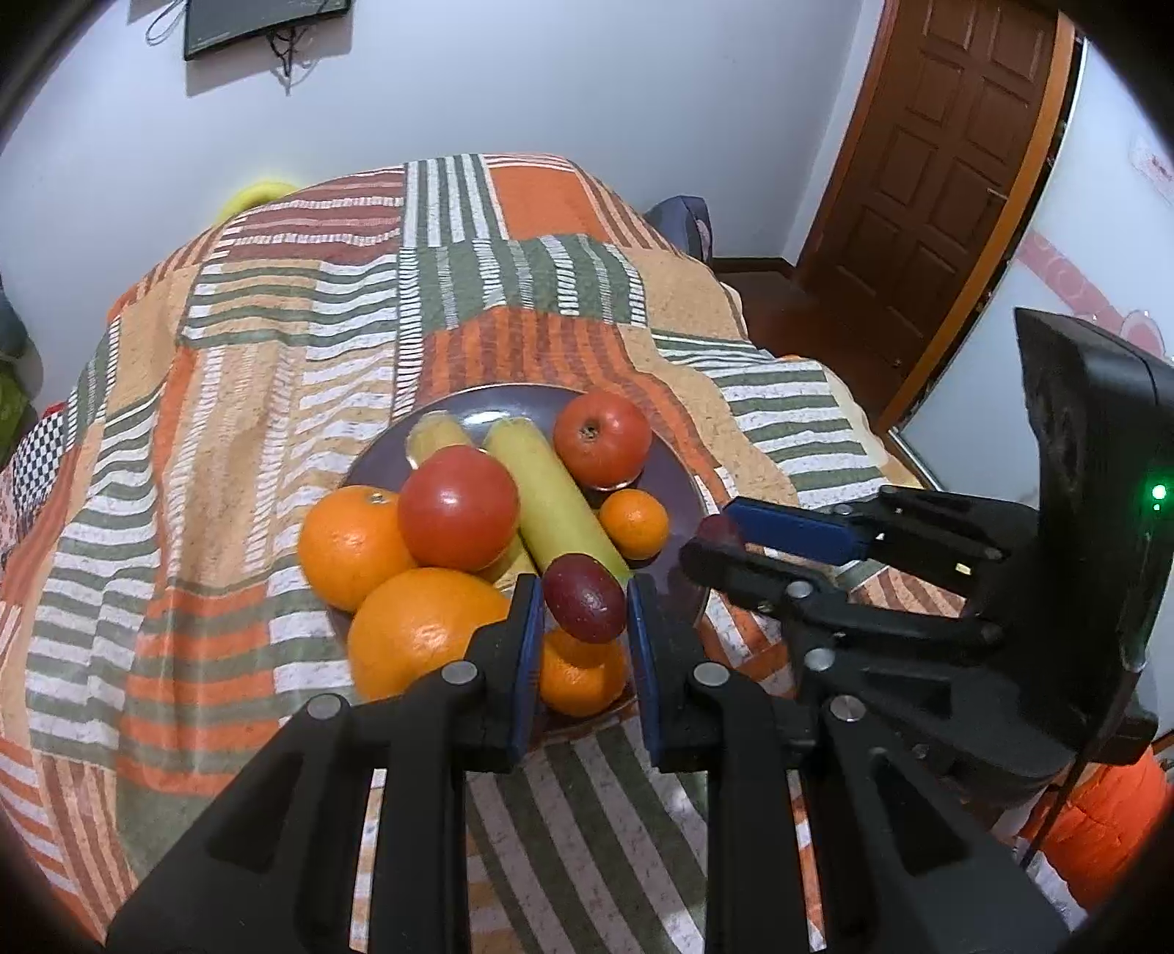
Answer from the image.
How wide does the hand have to open to take the dark red plum seen at (584, 610), in inches?
Answer: 0.7 inches
Depth to the striped quilt seen at (243, 441), please.
a. 4.9 inches b. 8.8 inches c. 15.7 inches
Answer: b
Let me know the depth of the dark plate seen at (665, 470).
a. 20.5 inches b. 13.9 inches c. 9.4 inches d. 30.4 inches
Answer: c
